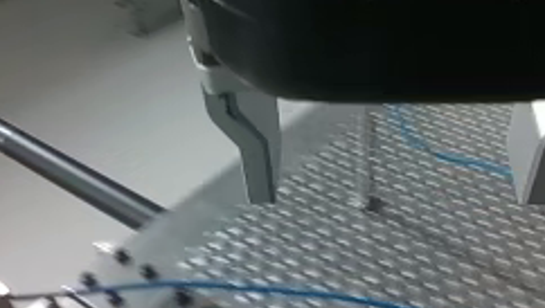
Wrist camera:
which of the surface at (x=136, y=304) and the surface at (x=104, y=86) does the camera see from farther away
Reply in plain English.
Out of the surface at (x=136, y=304) and the surface at (x=104, y=86), the one further from the camera is the surface at (x=104, y=86).
So which is further, the surface at (x=91, y=230) or the surface at (x=147, y=239)? Reply in plain English.
Checking the surface at (x=91, y=230) against the surface at (x=147, y=239), the farther from the camera turns out to be the surface at (x=91, y=230).
I'm wondering how far the surface at (x=219, y=165) is from the surface at (x=104, y=86). Give it in m. Reply in plain English.
Measured in 3D, the distance from the surface at (x=104, y=86) to the surface at (x=219, y=165) is 0.57 metres.
Estimate the distance from the camera to the surface at (x=199, y=169). Give it in m. Reply in plain English.
The surface at (x=199, y=169) appears at a camera distance of 1.75 metres.
How far into the scene is the surface at (x=43, y=223), counting from the camera? Give it in m. Reply in plain English.
The surface at (x=43, y=223) appears at a camera distance of 1.69 metres.
